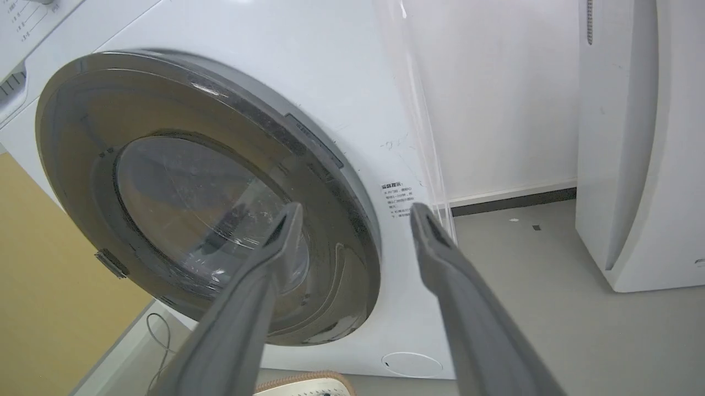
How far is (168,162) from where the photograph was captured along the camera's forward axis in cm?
37.7

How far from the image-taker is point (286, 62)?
231mm

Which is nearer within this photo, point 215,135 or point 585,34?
point 215,135

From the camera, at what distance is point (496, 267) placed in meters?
0.709

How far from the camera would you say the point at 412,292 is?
0.378 metres

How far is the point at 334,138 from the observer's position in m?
0.264

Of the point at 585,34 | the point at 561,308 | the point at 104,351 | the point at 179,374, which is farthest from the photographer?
the point at 104,351

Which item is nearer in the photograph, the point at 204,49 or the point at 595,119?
the point at 204,49

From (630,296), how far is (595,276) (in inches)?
2.84

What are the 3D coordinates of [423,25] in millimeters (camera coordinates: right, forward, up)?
(167, 613, 388)

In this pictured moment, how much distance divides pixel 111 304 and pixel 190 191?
0.912m

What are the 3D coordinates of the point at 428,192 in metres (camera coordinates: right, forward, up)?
(0.081, 0.281, 0.002)

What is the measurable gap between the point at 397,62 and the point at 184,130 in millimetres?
216

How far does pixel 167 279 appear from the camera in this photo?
0.473 m

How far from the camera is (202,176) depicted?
1.241 ft

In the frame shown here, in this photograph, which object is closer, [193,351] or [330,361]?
[193,351]

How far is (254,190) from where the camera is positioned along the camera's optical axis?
367 mm

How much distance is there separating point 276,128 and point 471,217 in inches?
32.27

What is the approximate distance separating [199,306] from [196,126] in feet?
1.215

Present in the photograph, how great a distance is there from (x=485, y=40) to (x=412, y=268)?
1.834 feet

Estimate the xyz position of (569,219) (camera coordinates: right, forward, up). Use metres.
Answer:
(0.613, 0.739, -0.071)

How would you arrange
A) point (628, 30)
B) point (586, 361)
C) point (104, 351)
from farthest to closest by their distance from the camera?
point (104, 351) > point (586, 361) > point (628, 30)

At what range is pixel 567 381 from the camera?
0.465 metres
